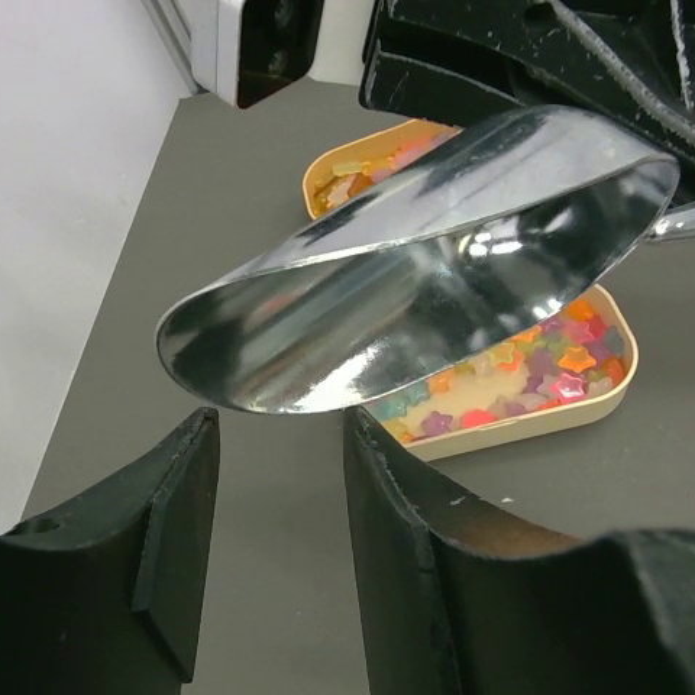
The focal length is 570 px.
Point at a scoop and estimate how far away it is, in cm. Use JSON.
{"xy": [472, 254], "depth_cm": 13.3}
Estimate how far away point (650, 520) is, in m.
0.335
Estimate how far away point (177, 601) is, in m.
0.095
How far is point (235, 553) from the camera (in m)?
0.414
